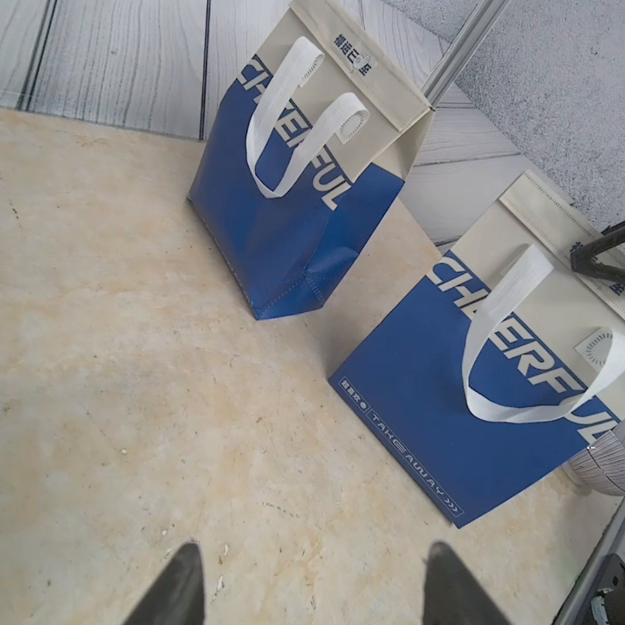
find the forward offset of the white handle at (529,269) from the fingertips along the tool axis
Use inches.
11
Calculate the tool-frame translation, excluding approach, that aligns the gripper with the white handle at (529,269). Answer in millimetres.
186 right and 45 down
